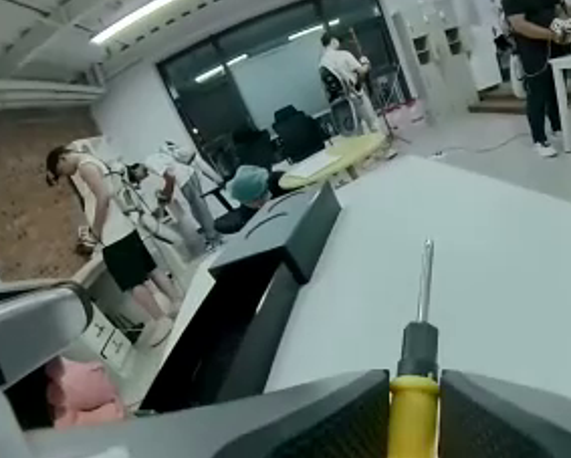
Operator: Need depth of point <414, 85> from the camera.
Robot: 170.1 in
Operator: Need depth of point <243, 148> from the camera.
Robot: 112.1 in
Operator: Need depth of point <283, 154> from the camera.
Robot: 181.6 in
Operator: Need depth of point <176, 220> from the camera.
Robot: 158.1 in
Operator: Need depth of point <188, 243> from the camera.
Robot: 167.0 in
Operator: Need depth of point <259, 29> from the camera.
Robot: 177.6 in
